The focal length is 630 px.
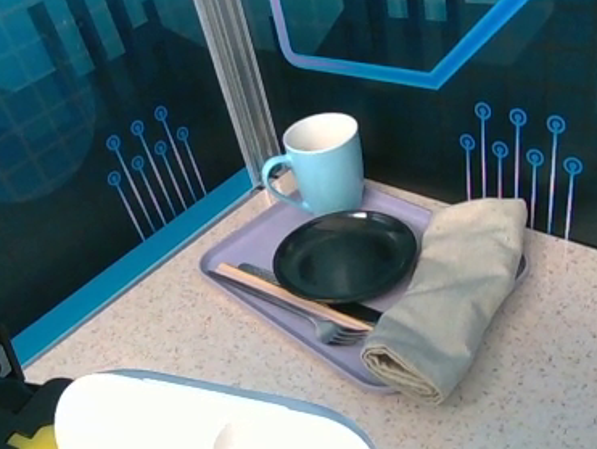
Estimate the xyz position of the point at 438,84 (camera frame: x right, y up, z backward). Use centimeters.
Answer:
(14.2, 14.1, -65.4)

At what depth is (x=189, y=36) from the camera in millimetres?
789

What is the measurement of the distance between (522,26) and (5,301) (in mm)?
603

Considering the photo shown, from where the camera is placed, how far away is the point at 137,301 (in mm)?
706

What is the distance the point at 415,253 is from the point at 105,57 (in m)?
0.408

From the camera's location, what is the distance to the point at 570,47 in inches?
21.28

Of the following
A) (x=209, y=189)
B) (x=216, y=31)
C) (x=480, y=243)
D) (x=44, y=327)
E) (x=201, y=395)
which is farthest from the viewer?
(x=209, y=189)

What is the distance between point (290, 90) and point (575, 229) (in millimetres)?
384

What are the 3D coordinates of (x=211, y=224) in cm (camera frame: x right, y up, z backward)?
(-11.3, -0.1, -81.4)

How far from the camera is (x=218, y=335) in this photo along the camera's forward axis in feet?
2.083

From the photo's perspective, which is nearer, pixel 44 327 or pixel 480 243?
pixel 480 243

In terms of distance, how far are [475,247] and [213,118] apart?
40.8 centimetres

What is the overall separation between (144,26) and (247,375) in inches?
16.71

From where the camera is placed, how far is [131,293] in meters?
0.720

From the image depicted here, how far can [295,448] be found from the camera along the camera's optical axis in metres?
0.101

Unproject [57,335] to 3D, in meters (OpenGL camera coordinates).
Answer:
(-0.276, -0.127, -0.705)

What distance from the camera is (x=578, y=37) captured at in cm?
53.2

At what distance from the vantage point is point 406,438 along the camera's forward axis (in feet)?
1.620

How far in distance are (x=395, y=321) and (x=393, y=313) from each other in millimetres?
12

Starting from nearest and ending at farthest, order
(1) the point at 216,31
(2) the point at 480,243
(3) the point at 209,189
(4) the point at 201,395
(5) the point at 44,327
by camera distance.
1. (4) the point at 201,395
2. (2) the point at 480,243
3. (5) the point at 44,327
4. (1) the point at 216,31
5. (3) the point at 209,189

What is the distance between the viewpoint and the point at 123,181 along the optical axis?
77.5 cm

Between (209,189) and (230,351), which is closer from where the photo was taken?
(230,351)

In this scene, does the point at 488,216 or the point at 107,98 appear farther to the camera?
the point at 107,98
